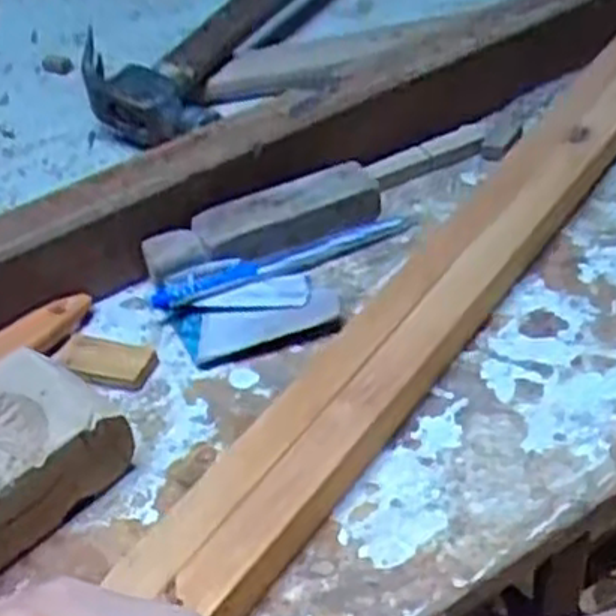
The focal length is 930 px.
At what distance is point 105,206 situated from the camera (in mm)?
432

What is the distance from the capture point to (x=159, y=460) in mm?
368

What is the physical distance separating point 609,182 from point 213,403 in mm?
237

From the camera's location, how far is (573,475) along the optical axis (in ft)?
1.12

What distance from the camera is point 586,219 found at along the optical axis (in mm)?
460

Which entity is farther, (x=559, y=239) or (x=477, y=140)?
(x=477, y=140)

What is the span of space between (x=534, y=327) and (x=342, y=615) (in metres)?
0.16

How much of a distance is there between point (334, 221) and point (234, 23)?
0.19 metres

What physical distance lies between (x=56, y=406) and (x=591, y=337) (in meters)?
0.22

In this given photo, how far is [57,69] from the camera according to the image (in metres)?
0.67

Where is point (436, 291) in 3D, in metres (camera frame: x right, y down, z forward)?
(0.054, -0.007, 0.398)

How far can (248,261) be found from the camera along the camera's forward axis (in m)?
0.44

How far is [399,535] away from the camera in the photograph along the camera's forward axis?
327mm

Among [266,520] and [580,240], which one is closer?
[266,520]

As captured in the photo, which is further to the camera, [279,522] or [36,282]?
[36,282]

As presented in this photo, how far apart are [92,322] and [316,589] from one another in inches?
7.55

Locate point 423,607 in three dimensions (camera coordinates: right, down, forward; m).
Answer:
(0.038, 0.098, 0.302)

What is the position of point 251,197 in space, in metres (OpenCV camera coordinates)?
(-0.027, -0.053, 0.452)

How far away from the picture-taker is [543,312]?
409 millimetres

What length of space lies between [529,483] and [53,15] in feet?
1.91

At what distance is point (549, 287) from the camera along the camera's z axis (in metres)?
0.42

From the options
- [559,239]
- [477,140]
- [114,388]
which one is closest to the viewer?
[114,388]

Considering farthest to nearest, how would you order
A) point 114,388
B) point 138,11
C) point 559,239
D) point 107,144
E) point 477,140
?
point 138,11 > point 107,144 > point 477,140 > point 559,239 > point 114,388
